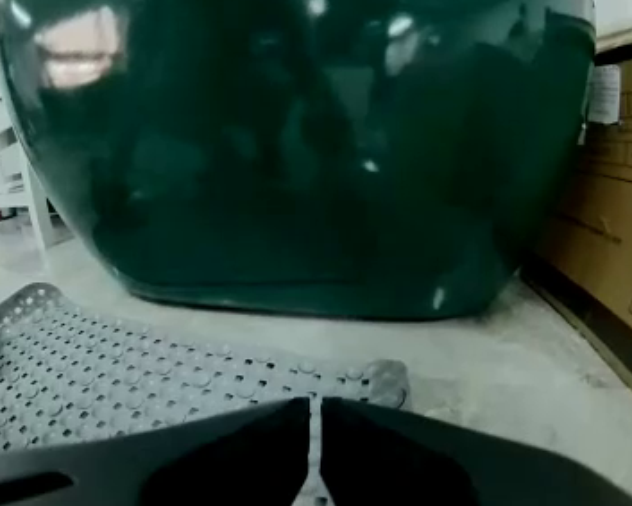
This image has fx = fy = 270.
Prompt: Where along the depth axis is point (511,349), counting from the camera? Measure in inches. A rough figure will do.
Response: 14 inches

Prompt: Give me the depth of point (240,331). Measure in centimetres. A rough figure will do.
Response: 38 centimetres

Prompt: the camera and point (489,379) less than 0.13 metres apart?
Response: no

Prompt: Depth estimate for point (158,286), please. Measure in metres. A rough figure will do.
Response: 0.42 metres

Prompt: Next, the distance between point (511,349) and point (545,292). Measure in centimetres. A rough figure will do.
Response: 25 centimetres

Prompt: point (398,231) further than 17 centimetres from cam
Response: yes

